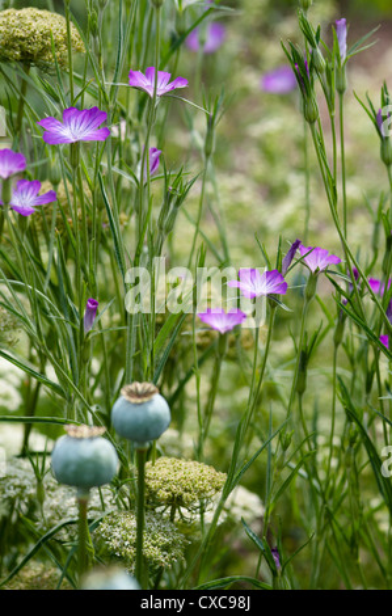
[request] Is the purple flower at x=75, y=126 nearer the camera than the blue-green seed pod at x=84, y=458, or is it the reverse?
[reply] Pretty sure it's the blue-green seed pod.
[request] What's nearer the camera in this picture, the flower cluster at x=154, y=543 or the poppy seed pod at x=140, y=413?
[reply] The poppy seed pod is nearer.
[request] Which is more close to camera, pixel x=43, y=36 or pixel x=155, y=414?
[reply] Pixel x=155, y=414 is closer.
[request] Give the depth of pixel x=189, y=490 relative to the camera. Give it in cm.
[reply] It's roughly 94.0 cm from the lens.
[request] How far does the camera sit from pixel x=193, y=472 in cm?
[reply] Close to 95.2 cm.
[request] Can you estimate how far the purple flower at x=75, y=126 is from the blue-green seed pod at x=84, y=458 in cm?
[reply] I'd say 29.0 cm.
